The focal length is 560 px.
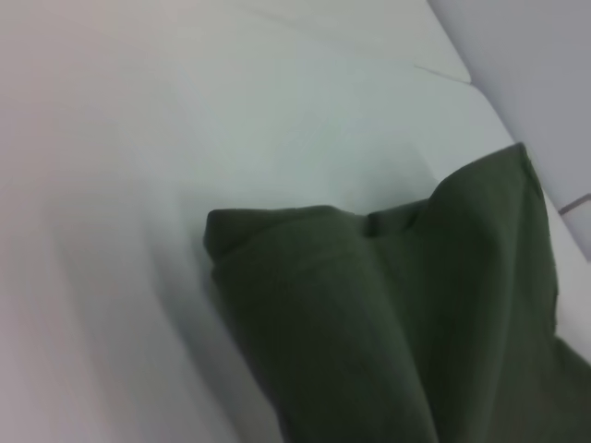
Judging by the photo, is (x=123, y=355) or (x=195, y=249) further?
(x=195, y=249)

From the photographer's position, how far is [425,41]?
63.4cm

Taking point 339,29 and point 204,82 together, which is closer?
point 204,82

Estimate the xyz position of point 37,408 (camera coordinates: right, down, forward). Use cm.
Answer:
(-7.5, 5.5, 16.8)

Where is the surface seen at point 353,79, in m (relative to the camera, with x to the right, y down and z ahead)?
(0.051, -0.116, 0.449)

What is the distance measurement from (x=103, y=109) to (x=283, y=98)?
0.455 ft

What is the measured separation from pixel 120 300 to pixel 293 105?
7.87 inches

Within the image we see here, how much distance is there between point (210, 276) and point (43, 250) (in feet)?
0.224

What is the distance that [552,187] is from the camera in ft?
2.135

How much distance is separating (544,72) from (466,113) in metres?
0.124

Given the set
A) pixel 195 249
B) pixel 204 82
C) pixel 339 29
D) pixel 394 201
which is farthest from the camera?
pixel 339 29

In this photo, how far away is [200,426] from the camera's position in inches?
7.93

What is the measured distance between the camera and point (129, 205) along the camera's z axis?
23.1 centimetres

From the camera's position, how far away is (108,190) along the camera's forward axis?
0.227m

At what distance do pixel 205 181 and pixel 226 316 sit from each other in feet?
0.228

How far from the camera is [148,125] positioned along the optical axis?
262 millimetres

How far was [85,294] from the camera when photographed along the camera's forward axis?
0.646 ft

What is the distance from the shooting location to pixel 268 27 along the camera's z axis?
39.4 cm

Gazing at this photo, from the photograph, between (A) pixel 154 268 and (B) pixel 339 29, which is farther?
(B) pixel 339 29

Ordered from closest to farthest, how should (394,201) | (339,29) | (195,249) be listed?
(195,249) < (394,201) < (339,29)

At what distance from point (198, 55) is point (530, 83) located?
0.481 m

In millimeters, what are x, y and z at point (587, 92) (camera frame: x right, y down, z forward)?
(326, -145, 621)

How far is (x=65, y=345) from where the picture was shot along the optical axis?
184 millimetres
